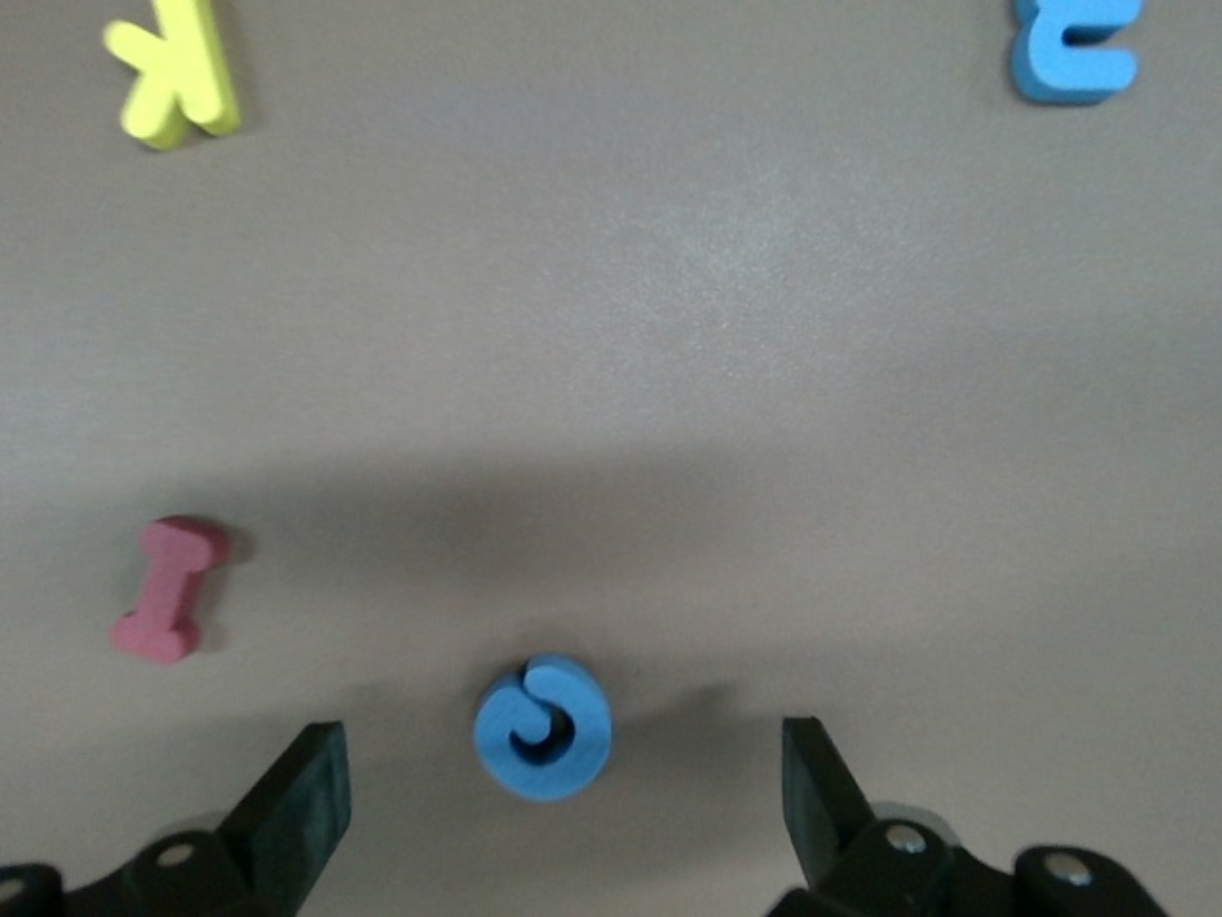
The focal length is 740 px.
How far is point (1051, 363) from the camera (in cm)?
18.1
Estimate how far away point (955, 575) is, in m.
0.185
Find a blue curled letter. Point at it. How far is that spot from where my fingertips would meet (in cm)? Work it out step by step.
Where the fingertips would meet: at (566, 730), depth ≈ 16.4 cm
Blue curled letter: at (543, 726), depth ≈ 17.3 cm
Ahead = object depth − fingertip depth = 17.3 − 16.4 = 0.9 cm
Right of the fingertips ≈ -0.6 cm
Down from the fingertips ≈ 0.3 cm
Straight-line distance = √(ahead² + right² + down²) = √(0.9² + (-0.6)² + 0.3²) = 1.1 cm
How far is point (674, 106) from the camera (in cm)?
17.1
